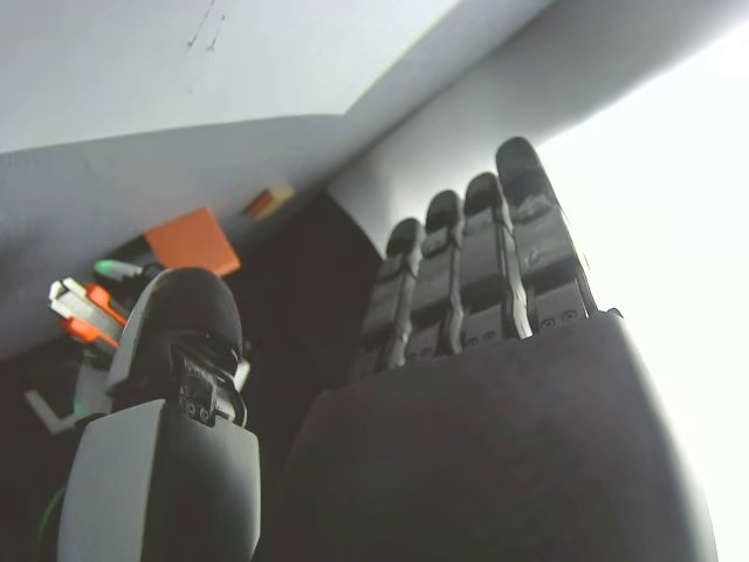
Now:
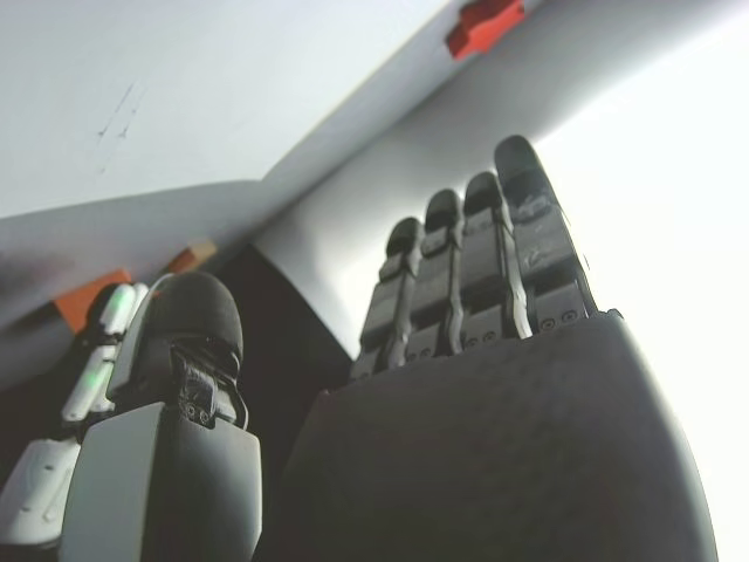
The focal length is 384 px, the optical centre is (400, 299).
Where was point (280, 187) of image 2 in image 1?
[359, 127]
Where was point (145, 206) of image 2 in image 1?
[229, 138]
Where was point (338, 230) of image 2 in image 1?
[415, 177]
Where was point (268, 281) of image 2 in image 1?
[340, 229]
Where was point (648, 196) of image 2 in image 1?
out of view
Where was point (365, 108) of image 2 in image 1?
[461, 32]
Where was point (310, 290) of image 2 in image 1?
[381, 241]
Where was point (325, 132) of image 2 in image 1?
[415, 61]
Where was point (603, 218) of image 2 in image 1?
[731, 172]
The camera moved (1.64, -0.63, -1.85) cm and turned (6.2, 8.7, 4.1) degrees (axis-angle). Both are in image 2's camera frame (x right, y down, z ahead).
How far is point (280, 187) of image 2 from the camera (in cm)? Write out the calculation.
Match in image 1: (359, 127)
Lens distortion: small
Corrected for the turn = (359, 127) rotated by (-6.2, -8.7, -4.1) degrees = (291, 176)
Disparity in x = 291 - 280 = 11 px
Pixels from centre = 291 - 400 = -109 px
Depth = (focal length · move right - pixels from centre · move ahead) / disparity = (384 · 1.64 - (-109) · (-1.85)) / 11 = (629.76 - 201.65) / 11 = 428.11 / 11 = 38.9 cm
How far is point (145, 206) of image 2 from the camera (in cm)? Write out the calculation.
Match in image 1: (229, 138)
Lens distortion: small
Corrected for the turn = (229, 138) rotated by (-6.2, -8.7, -4.1) degrees = (151, 189)
Disparity in y = 189 - 206 = -17 px
Pixels from centre = 189 - 299 = -110 px
Depth = (focal length · move down - pixels from centre · move ahead) / disparity = (384 · (-0.63) - (-110) · (-1.85)) / (-17) = (-241.92 - 203.5) / (-17) = -445.42 / (-17) = 26.2 cm
